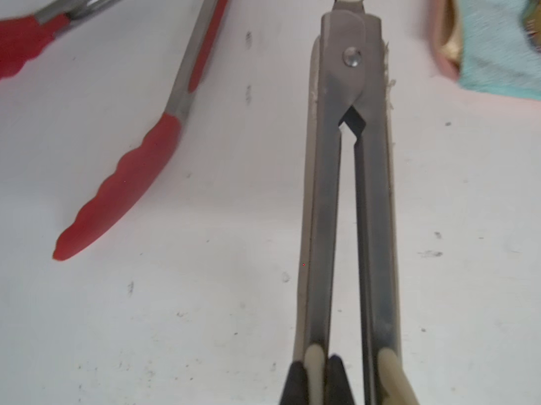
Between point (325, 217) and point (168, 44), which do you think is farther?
point (168, 44)

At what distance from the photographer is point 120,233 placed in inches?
8.32

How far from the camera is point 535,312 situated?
196mm

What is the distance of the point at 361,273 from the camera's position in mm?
96

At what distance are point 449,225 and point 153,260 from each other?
18.3 centimetres

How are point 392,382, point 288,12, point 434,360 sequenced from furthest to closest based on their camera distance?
point 288,12 > point 434,360 > point 392,382

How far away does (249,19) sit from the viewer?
0.719ft

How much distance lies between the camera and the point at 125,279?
0.686ft

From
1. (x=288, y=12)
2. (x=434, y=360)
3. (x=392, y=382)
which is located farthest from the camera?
(x=288, y=12)

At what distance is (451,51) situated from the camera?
188 millimetres

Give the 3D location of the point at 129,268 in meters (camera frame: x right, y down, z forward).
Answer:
(-0.082, 0.036, 0.209)

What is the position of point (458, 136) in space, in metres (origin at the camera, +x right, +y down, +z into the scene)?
(0.124, -0.041, 0.206)

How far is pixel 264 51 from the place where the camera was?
0.217 meters

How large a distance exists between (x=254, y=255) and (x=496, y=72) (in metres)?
0.181

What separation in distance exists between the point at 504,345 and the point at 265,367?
0.146m

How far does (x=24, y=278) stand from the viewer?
8.34 inches

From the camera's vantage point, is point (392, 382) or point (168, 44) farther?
point (168, 44)

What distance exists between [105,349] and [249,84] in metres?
0.170

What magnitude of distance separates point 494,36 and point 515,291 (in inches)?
5.94

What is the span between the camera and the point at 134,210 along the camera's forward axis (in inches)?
8.34

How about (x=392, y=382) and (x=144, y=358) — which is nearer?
(x=392, y=382)

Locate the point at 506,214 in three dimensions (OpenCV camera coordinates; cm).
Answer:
(15.2, 0.7, 20.1)
